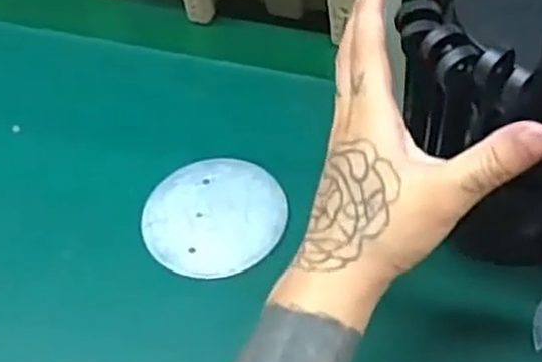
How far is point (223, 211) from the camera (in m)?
0.518
